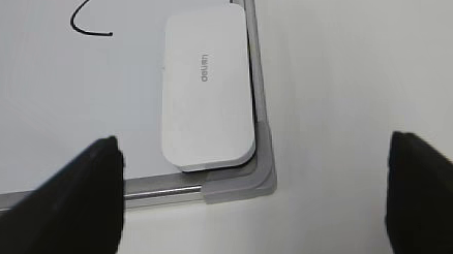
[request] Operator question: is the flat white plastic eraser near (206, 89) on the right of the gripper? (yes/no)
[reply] No
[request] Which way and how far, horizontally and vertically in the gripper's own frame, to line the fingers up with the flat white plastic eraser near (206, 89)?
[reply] The gripper should go 2.8 centimeters left and 8.5 centimeters down.
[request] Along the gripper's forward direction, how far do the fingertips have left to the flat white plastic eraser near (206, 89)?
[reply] Around 20.6 centimeters forward.
